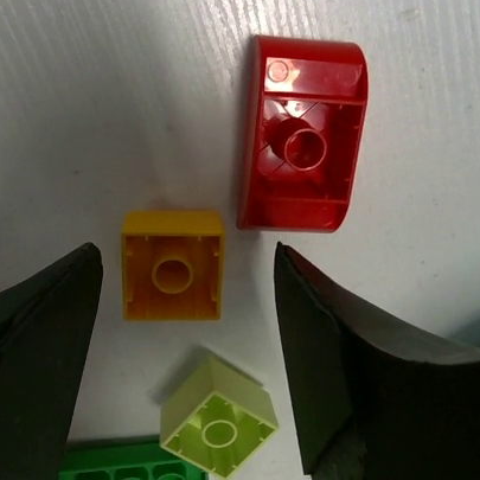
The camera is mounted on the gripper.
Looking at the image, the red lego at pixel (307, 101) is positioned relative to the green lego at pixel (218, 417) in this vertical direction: up.
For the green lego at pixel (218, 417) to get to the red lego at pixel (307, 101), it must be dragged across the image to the right.
